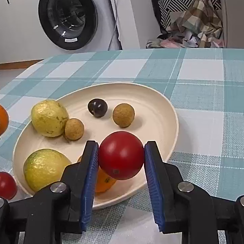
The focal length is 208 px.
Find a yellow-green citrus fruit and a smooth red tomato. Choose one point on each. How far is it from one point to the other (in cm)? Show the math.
Yellow-green citrus fruit: pixel (49, 118), depth ~ 24.1 cm
Smooth red tomato: pixel (121, 160), depth ~ 11.0 cm
Difference across the image ~ 8.8 cm
Depth difference = 24.1 - 11.0 = 13.1 cm
Distance = sqrt(difference across the image**2 + depth difference**2) = sqrt(8.8**2 + 13.1**2) = 15.8 cm
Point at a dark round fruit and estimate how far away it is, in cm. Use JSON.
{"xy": [97, 108], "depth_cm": 27.2}
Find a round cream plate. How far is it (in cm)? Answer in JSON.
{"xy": [165, 108], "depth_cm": 24.0}
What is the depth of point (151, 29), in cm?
145.0
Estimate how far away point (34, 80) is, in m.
0.465
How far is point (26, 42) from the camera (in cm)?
169.5
